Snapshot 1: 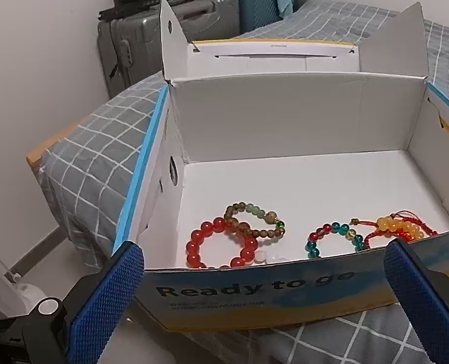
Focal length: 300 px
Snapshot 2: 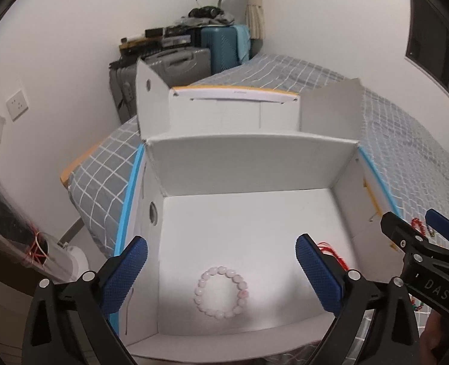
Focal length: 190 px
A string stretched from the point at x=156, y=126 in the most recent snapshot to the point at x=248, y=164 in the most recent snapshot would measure 6.4 inches.
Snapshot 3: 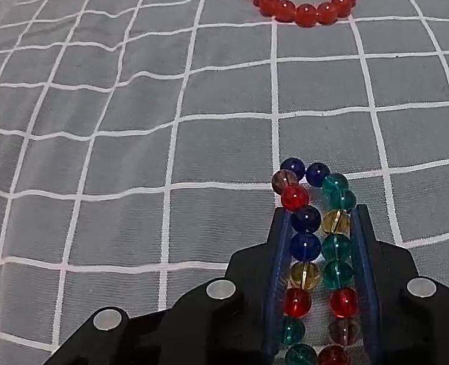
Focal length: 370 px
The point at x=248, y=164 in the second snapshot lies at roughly 10.6 inches from the camera.
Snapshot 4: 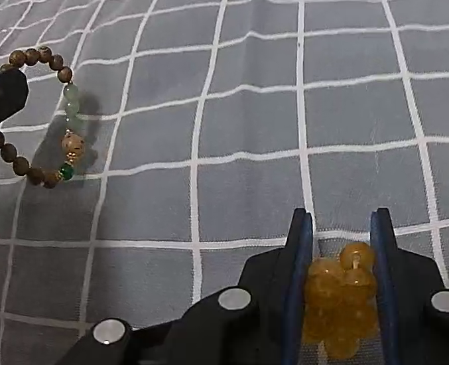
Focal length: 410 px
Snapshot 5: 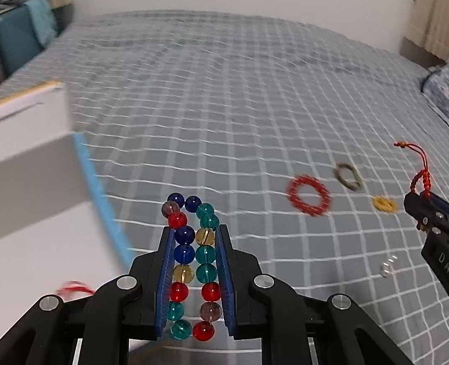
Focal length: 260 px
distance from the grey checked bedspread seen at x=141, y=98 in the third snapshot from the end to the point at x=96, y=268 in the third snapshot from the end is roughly 3.8 inches
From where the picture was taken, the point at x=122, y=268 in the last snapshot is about 10.7 inches away.
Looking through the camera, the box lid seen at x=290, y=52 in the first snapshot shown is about 20.9 inches away.
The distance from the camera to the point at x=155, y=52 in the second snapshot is 24.6 inches.
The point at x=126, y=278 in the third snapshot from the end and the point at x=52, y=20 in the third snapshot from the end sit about 8.5 inches from each other.
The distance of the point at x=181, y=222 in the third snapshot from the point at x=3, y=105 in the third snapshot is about 6.0 inches.
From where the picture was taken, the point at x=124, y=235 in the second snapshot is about 5.7 inches away.
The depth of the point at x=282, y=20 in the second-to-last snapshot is 8.5 inches.
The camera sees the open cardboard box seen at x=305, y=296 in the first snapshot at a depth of 7.5 inches.
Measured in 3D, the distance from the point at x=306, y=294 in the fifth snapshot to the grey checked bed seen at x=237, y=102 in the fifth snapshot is 17.5 inches.
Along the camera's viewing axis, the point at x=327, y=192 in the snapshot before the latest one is 6.2 inches out.
